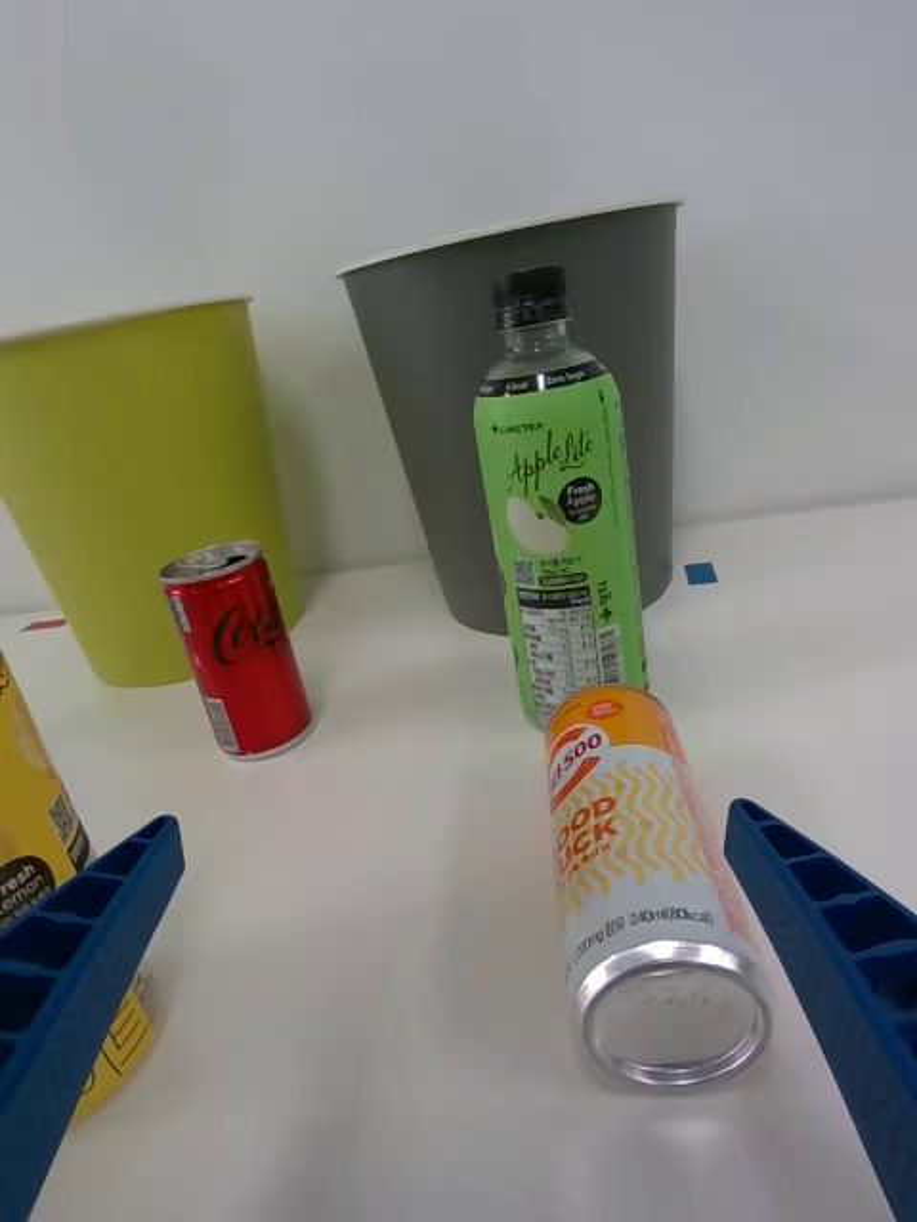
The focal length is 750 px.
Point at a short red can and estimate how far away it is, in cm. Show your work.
Position in the image: (237, 648)
Edge pixels: (205, 550), (273, 753)
Span in the image = √((273 − 205)² + (753 − 550)²) = 214 px
Physical span ≈ 11.1 cm
Depth = focal length × physical span / span in the image = 750 × 11.1 / 214 = 38.9 cm
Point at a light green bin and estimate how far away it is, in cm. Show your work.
Position in the image: (134, 480)
Edge pixels: (109, 322), (176, 683)
Span in the image = √((176 − 109)² + (683 − 322)²) = 367 px
Physical span ≈ 22.7 cm
Depth = focal length × physical span / span in the image = 750 × 22.7 / 367 = 46.4 cm
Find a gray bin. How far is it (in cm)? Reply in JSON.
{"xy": [432, 382], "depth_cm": 40.9}
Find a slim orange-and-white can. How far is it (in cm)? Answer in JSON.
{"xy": [644, 875], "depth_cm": 19.9}
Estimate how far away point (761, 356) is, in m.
0.55
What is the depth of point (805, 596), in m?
0.45
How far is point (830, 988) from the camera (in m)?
0.10
